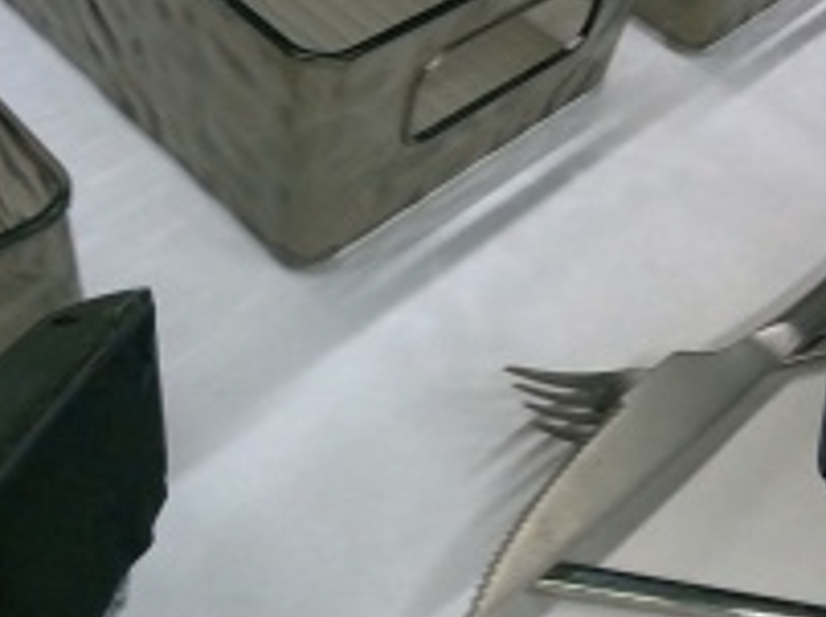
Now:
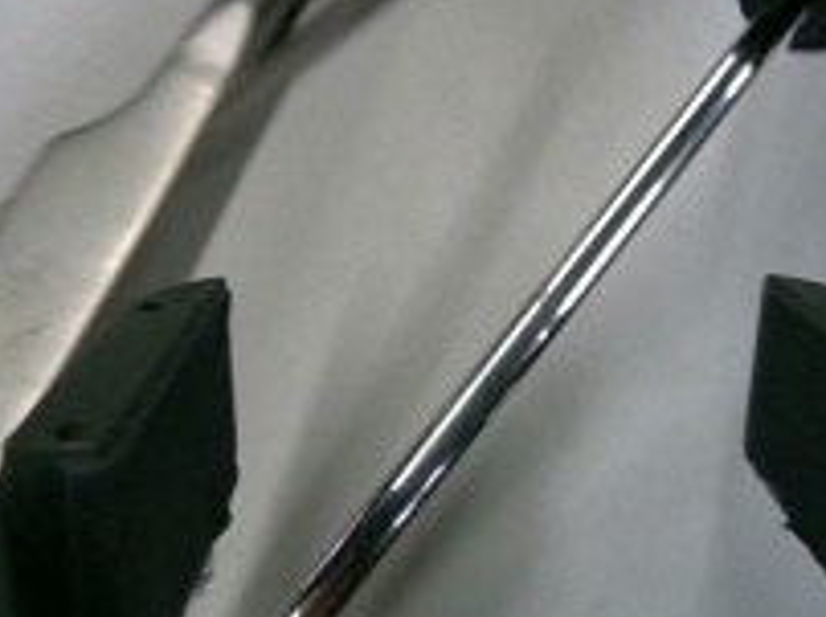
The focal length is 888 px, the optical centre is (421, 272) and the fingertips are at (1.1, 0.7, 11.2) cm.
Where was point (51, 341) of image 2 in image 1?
[658, 451]
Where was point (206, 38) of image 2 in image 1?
[767, 335]
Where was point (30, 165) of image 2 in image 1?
[664, 358]
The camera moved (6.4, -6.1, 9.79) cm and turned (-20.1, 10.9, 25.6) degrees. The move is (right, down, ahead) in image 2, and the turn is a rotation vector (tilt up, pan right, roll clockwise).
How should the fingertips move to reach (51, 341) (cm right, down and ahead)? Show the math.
Match in image 1: (658, 451)
Lens distortion: small
Corrected for the turn = (658, 451) rotated by (20.1, -10.9, -25.6) degrees = (473, 64)
Disparity in x = 473 - 51 = 422 px
Pixels from centre = 473 - 421 = 52 px
Depth = (focal length * move right - pixels from centre * move ahead) / disparity = (888 * 6.4 - 52 * 9.79) / 422 = (5683.2 - 509.08) / 422 = 5174.12 / 422 = 12.3 cm
Right of the camera = (x - centre x) * depth / focal length = (51 - 421) * 12.3 / 888 = -5.1 cm
Down from the camera = (y - centre y) * depth / focal length = (341 - 272) * 12.3 / 888 = 1.0 cm
Offset = (right, down, depth) - fingertips = (-5.1, 1.0, 12.3) - (1.1, 0.7, 11.2) = (-6.2, 0.3, 1.1) cm
Between the fingers? no
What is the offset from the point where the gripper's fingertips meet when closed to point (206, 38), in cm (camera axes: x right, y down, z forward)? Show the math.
Match in image 1: (767, 335)
Lens distortion: small
Corrected for the turn = (767, 335) rotated by (20.1, -10.9, -25.6) degrees = (526, -92)
Disparity in x = 526 - 206 = 320 px
Pixels from centre = 526 - 421 = 105 px
Depth = (focal length * move right - pixels from centre * move ahead) / disparity = (888 * 6.4 - 105 * 9.79) / 320 = (5683.2 - 1027.95) / 320 = 4655.25 / 320 = 14.5 cm
Right of the camera = (x - centre x) * depth / focal length = (206 - 421) * 14.5 / 888 = -3.5 cm
Down from the camera = (y - centre y) * depth / focal length = (38 - 272) * 14.5 / 888 = -3.8 cm
Offset = (right, down, depth) - fingertips = (-3.5, -3.8, 14.5) - (1.1, 0.7, 11.2) = (-4.6, -4.5, 3.3) cm
Between the fingers? no
